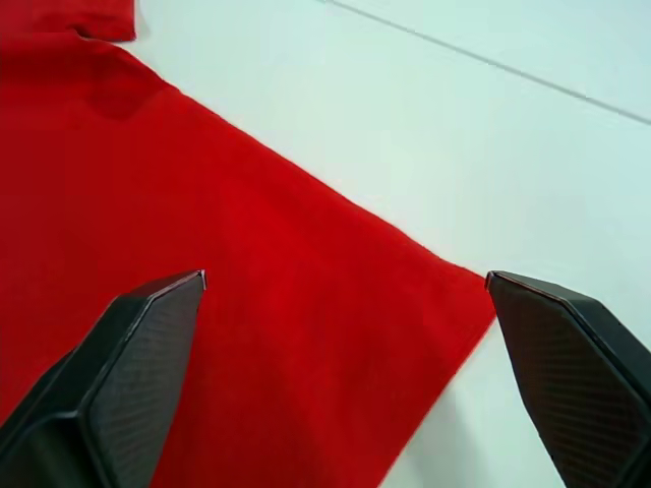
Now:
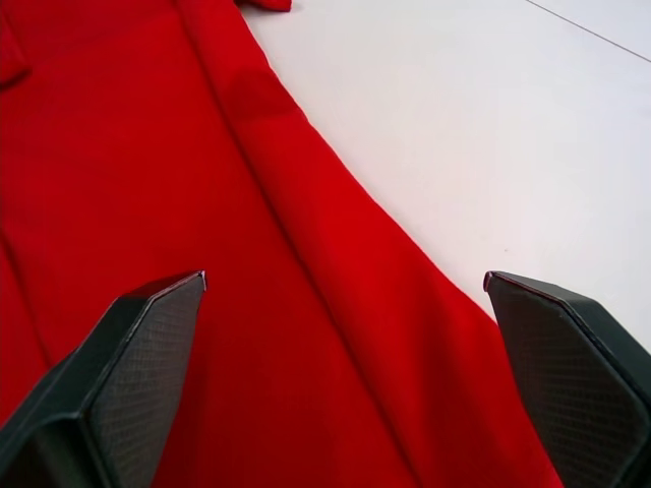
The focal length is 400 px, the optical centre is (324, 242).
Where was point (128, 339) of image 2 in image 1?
on the gripper
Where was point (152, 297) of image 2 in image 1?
on the gripper
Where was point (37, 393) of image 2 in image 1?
on the gripper
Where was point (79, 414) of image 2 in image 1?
on the gripper
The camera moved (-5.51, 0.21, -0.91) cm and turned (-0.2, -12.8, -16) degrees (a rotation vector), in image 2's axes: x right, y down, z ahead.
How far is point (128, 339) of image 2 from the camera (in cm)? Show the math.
Same point in image 1: it moves with the camera, so can't triangulate
Estimated depth ≈ 6.3 cm
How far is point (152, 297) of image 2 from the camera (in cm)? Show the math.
Same point in image 1: it moves with the camera, so can't triangulate
Estimated depth ≈ 7.3 cm
